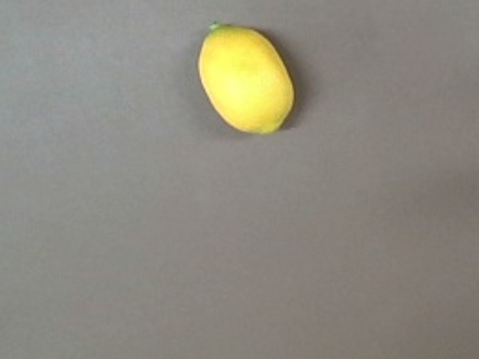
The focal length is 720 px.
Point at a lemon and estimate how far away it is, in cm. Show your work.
Pixel: (243, 73)
Endpoints: (218, 24), (272, 132)
Size in pixels = √((272 - 218)² + (132 - 24)²) = 121 px
True size ≈ 9.2 cm
Depth = focal length × true size / size in pixels = 720 × 9.2 / 121 = 54.7 cm
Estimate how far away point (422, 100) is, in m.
0.585
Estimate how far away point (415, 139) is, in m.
0.589
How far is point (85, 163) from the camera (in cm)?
59.2
